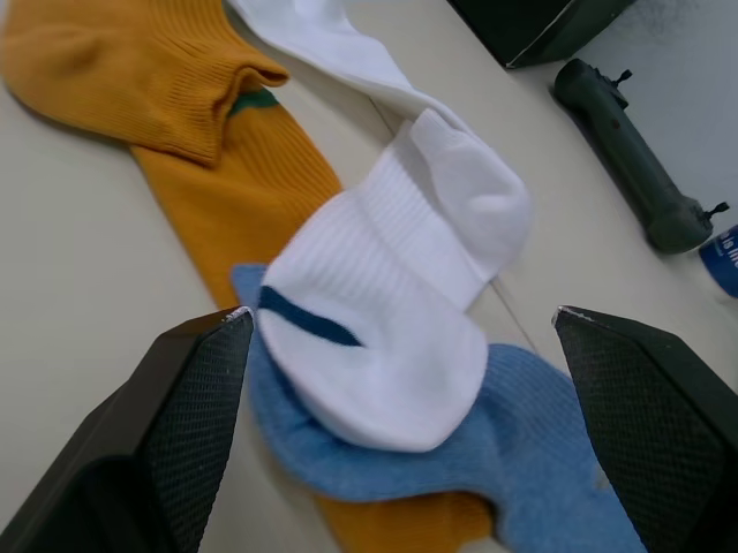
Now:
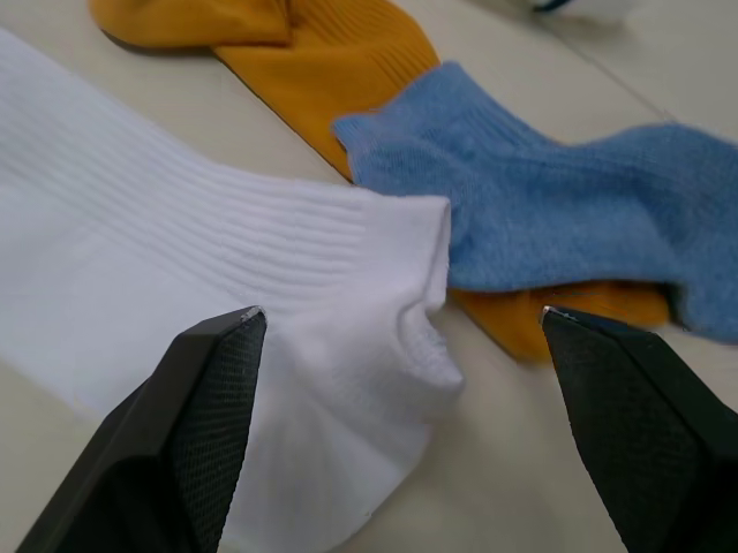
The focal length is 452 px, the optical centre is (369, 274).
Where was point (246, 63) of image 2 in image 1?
[161, 174]
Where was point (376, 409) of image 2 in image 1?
out of view
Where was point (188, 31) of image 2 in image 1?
[109, 121]
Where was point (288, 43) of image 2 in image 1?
[213, 165]
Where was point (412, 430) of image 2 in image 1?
out of view
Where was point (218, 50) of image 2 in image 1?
[136, 150]
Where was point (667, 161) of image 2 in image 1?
[514, 385]
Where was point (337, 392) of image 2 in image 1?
out of view
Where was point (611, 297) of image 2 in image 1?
[446, 509]
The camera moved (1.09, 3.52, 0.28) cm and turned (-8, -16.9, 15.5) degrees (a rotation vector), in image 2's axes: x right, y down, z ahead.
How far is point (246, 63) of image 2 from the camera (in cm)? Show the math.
Match in image 1: (161, 174)
Lens distortion: small
Corrected for the turn = (161, 174) rotated by (8, 16.9, -15.5) degrees = (276, 158)
Shift in y = 158 - 63 = 95 px
Pixels from centre = 158 - 274 = -116 px
Depth = (focal length * move down - pixels from centre * move ahead) / shift = (452 * 3.52 - (-116) * 0.28) / 95 = (1591.04 - (-32.48)) / 95 = 1623.52 / 95 = 17.1 cm
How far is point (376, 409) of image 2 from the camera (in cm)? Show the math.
Match in image 1: out of view, so can't triangulate
Depth by eye ≈ 10.8 cm
